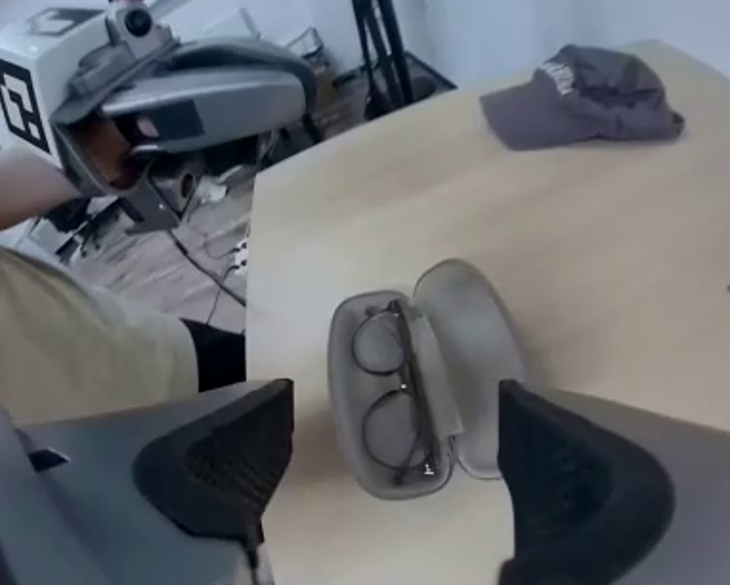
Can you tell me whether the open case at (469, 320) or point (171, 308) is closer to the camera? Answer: The open case at (469, 320).
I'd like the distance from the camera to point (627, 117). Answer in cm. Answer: The depth is 25.2cm.
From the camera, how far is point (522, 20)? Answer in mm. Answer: That's 816mm.
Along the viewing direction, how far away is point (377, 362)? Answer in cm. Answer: That's 25.8cm.
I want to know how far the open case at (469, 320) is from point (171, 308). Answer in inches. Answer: Close to 75.6in.
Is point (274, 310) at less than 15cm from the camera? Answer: No.
